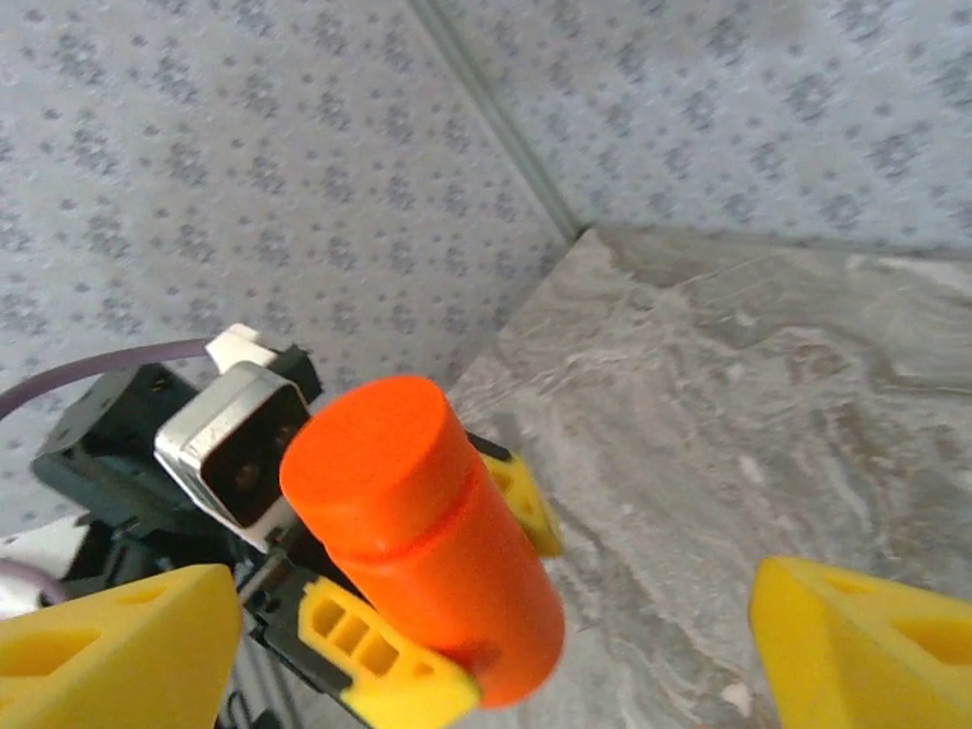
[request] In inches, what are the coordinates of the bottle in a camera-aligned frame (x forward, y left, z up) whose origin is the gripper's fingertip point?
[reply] (1.9, 1.0, 0.3)
